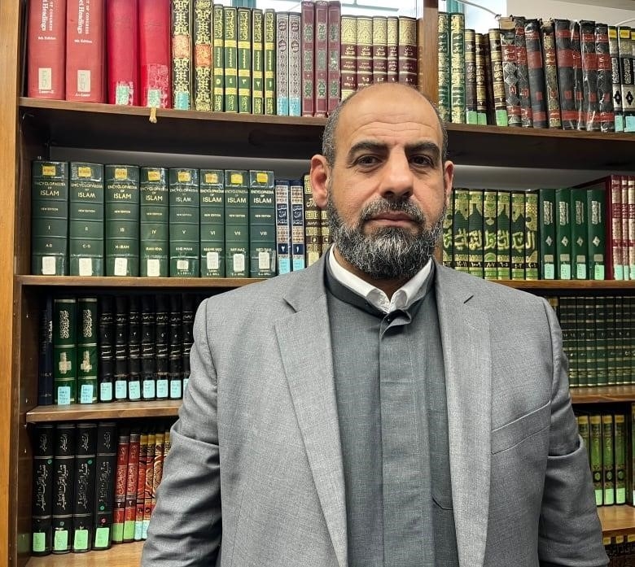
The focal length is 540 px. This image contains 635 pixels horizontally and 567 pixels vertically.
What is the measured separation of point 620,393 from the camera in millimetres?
1611

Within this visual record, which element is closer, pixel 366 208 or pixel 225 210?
pixel 366 208

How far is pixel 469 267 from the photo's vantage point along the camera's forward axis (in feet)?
5.23

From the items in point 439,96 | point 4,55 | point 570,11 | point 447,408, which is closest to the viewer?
point 447,408

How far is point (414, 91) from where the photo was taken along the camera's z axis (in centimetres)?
113

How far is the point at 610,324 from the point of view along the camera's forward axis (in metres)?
1.72

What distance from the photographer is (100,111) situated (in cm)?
133

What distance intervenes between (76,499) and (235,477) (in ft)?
2.26

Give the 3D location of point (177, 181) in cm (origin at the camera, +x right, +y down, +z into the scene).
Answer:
(-38, -28, 145)

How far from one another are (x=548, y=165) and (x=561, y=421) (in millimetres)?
1193

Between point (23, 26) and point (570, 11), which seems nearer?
point (23, 26)

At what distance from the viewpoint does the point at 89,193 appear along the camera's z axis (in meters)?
1.40

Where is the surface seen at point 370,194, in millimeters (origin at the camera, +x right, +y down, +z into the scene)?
(103, -176, 1060)

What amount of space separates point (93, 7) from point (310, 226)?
30.8 inches

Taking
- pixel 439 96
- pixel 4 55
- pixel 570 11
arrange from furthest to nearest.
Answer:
pixel 570 11
pixel 439 96
pixel 4 55

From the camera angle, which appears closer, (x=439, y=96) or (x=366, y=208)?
(x=366, y=208)

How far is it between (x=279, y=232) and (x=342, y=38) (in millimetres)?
565

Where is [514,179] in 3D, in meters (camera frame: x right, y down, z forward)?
(0.72, -0.38, 1.99)

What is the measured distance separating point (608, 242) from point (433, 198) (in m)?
0.88

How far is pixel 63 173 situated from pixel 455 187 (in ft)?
3.77

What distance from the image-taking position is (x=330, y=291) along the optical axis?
112 centimetres

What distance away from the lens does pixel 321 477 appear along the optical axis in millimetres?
884

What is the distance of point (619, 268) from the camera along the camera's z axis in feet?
5.39
